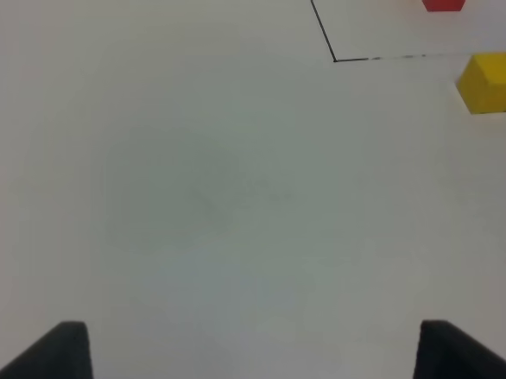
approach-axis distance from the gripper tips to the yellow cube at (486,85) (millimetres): 369
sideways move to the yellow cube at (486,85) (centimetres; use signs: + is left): -21
